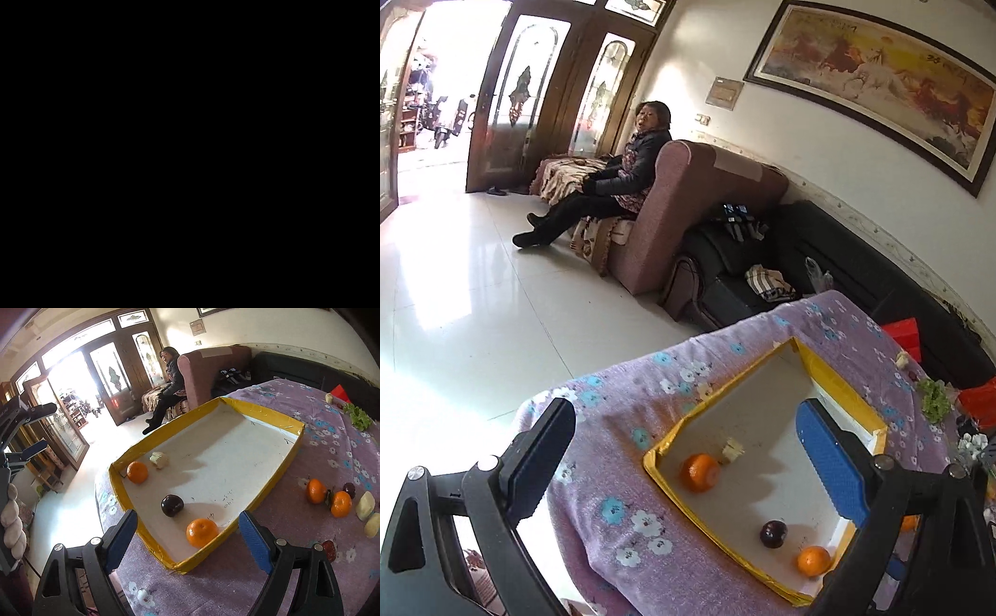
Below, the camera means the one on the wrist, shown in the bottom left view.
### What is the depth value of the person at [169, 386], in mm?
1436

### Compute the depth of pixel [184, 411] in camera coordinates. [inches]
62.2

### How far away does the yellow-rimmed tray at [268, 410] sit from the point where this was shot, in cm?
25.0

